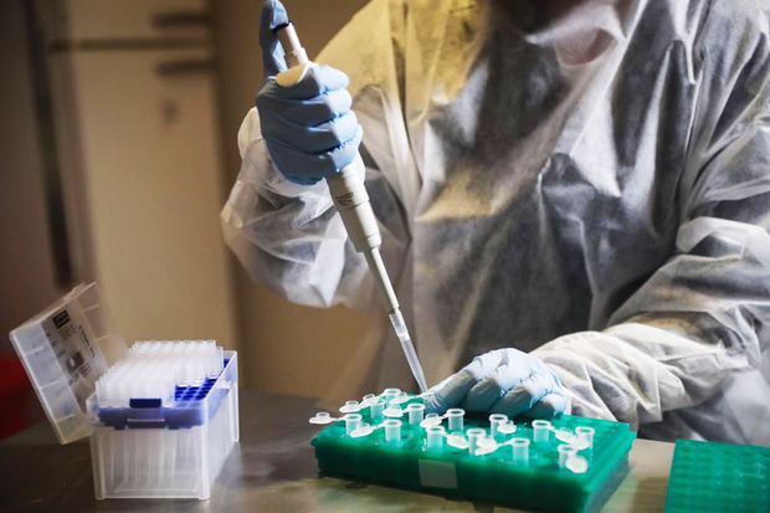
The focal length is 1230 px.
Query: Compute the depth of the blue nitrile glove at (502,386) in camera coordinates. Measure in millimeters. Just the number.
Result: 876
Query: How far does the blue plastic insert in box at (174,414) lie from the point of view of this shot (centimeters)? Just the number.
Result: 82.6
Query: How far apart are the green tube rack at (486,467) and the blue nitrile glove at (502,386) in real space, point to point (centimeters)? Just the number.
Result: 8.7
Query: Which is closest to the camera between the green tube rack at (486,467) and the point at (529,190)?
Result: green tube rack at (486,467)
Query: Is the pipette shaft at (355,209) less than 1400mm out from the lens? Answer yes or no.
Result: yes
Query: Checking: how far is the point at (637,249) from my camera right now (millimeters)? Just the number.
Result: 1106
